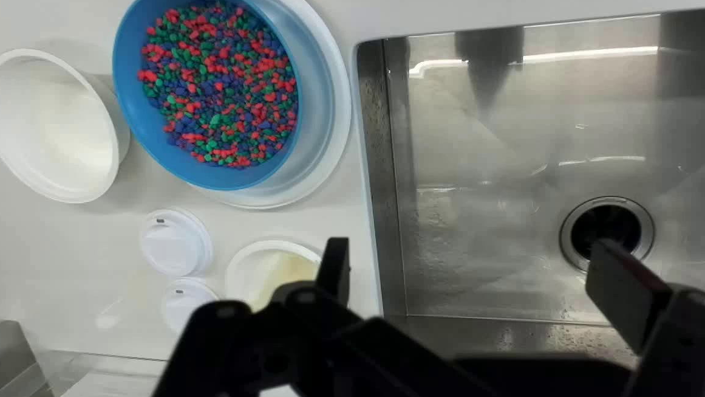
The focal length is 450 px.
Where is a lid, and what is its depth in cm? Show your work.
Location: (176, 245)
Edge pixels: (139, 242), (211, 242)
Size in pixels = 211 - 139 = 72 px
True size ~ 8.7 cm
Distance from the camera = focal length * true size / size in pixels = 450 * 8.7 / 72 = 54.4 cm
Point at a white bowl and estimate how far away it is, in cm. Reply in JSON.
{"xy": [60, 129], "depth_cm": 49.4}
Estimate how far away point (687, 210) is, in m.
0.568
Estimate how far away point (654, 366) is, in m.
0.084
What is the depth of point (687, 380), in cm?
8.0
